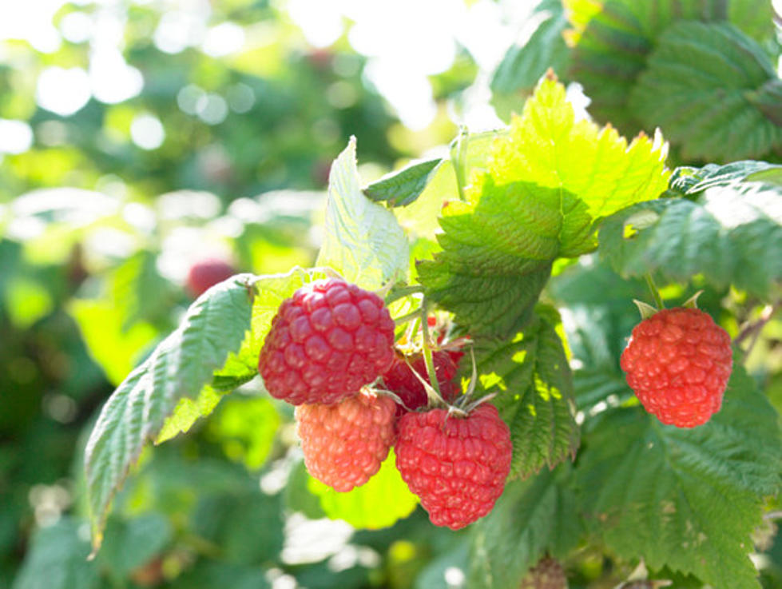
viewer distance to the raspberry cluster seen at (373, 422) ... 19.9 cm
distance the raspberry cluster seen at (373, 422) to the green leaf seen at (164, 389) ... 3.8 cm
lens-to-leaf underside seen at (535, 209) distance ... 19.6 cm
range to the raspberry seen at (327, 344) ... 18.7 cm
